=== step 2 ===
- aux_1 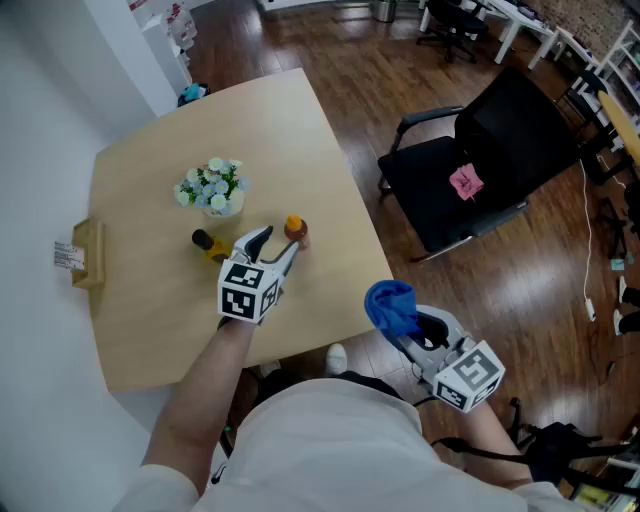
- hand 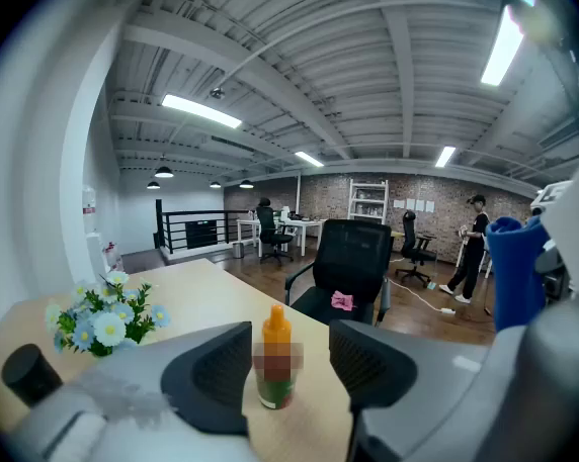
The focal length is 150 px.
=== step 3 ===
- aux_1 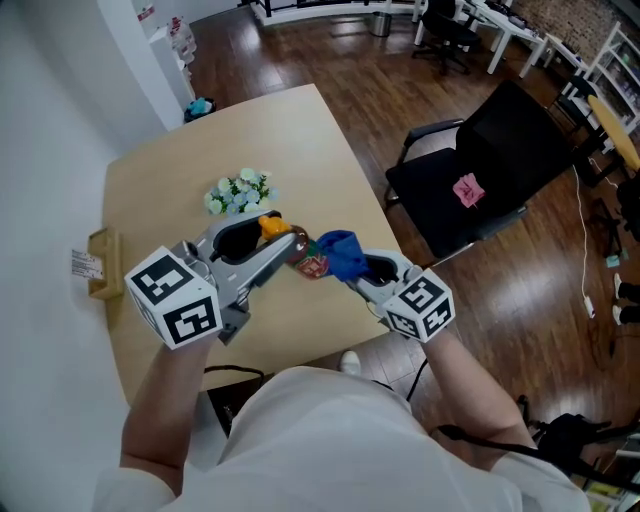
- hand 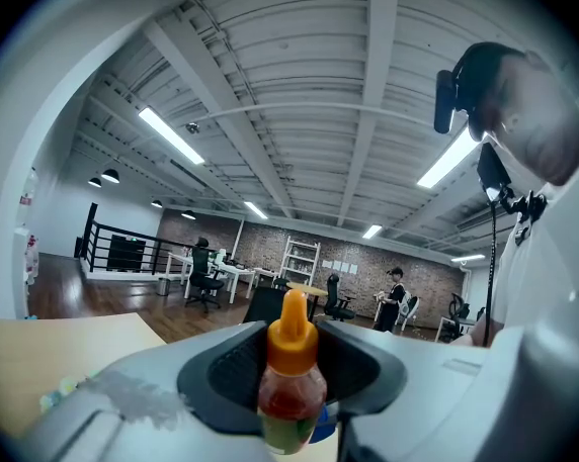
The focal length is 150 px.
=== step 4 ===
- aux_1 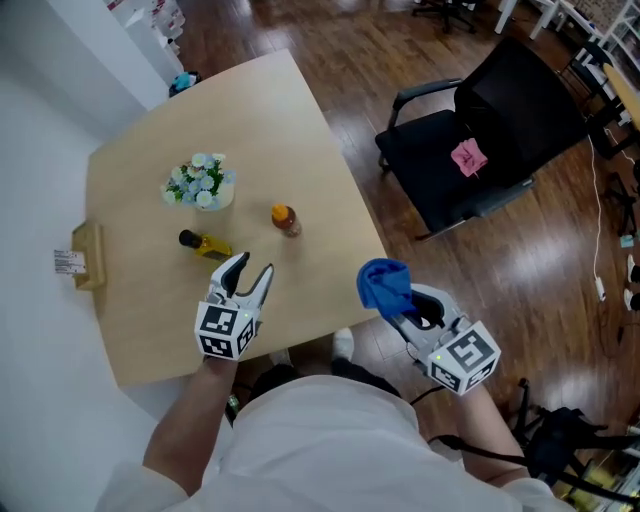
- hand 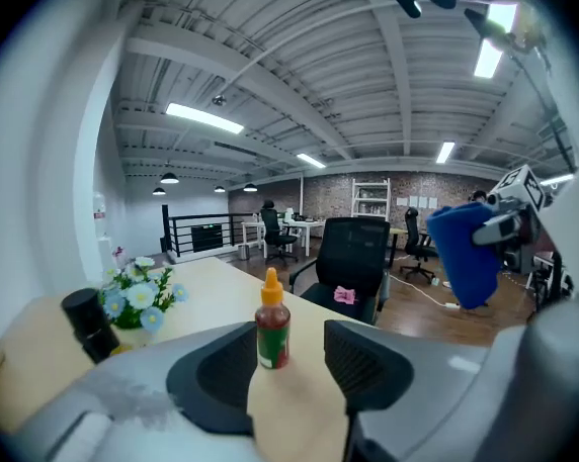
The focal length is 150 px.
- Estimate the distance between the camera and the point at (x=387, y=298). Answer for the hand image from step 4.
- 2.0 feet.
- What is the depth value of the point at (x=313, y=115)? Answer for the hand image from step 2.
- 7.7 feet.
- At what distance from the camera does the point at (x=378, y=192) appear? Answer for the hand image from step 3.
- 9.5 feet.
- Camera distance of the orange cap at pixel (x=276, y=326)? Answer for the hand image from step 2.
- 0.5 feet.
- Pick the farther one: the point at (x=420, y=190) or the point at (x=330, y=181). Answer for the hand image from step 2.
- The point at (x=330, y=181).
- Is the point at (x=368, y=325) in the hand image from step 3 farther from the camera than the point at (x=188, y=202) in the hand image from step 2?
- No.
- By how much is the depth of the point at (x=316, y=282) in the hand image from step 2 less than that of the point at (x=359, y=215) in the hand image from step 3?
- 10.3 feet.
